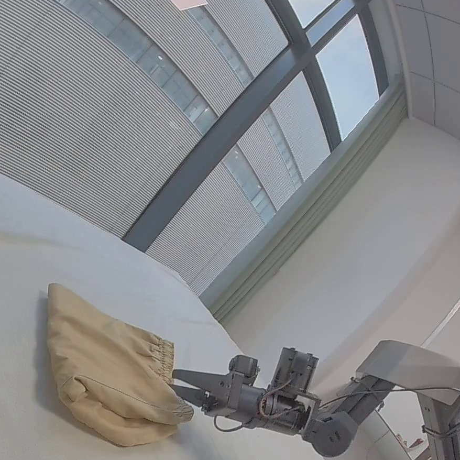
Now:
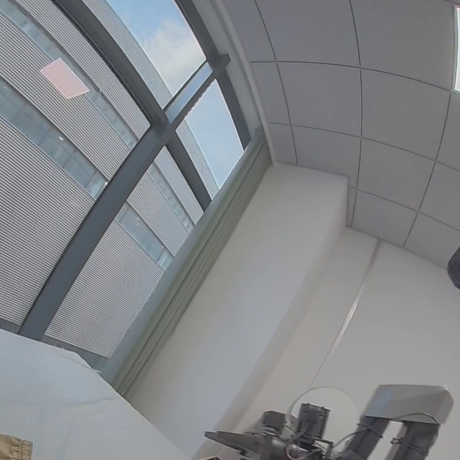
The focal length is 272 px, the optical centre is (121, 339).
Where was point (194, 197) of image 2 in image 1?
[324, 131]
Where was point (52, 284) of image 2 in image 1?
[167, 194]
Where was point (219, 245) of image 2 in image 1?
[343, 190]
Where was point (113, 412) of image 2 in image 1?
[219, 339]
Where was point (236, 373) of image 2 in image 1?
[334, 332]
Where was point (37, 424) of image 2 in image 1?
[160, 331]
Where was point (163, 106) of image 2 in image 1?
[303, 27]
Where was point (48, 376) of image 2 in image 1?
[160, 288]
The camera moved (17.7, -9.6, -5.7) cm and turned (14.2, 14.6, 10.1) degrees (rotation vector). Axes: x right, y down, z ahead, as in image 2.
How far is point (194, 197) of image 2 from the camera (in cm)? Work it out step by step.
Match in image 1: (324, 131)
Lens distortion: too large to triangulate
Estimated depth ≈ 204.4 cm
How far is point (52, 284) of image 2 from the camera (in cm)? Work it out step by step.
Match in image 1: (167, 194)
Lens distortion: too large to triangulate
Estimated depth ≈ 157.6 cm
